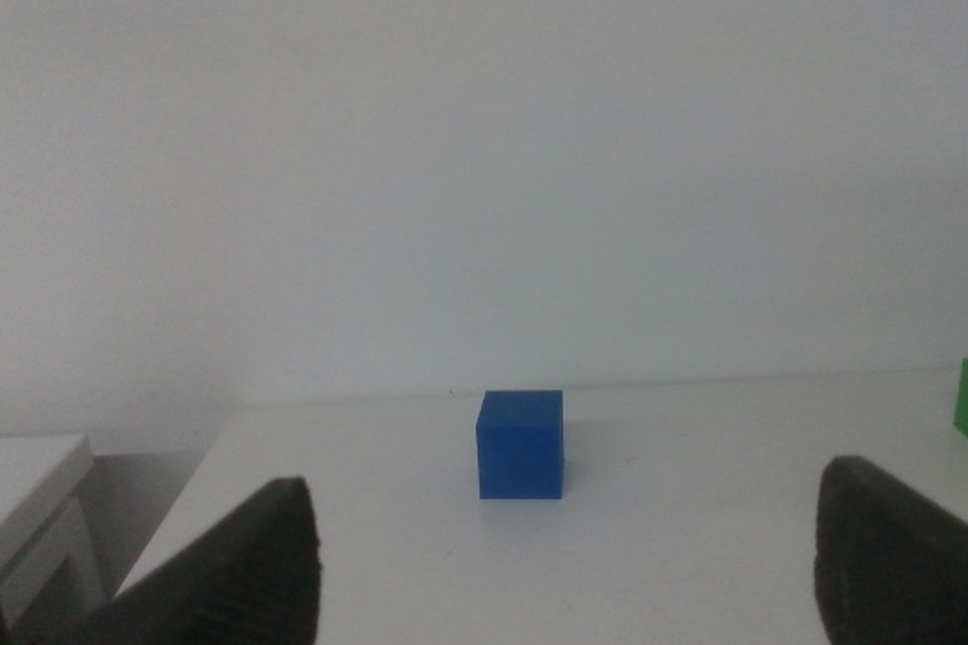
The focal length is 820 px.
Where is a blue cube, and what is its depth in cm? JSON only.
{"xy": [520, 416], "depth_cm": 51.0}
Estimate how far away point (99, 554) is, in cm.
70.4
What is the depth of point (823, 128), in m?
0.611
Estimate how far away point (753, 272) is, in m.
0.646
